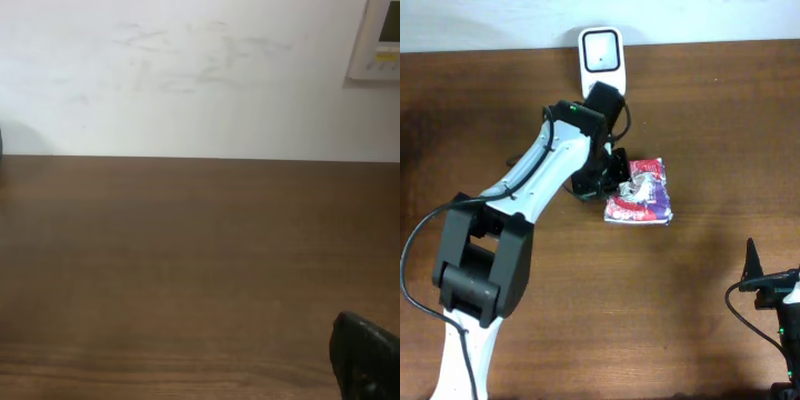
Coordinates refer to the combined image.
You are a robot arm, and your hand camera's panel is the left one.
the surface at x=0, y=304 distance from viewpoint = 31 centimeters
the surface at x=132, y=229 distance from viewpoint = 43 centimeters
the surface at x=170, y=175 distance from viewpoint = 58 centimeters
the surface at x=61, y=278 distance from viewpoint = 34 centimeters
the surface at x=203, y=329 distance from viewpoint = 31 centimeters
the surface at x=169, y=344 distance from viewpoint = 30 centimeters
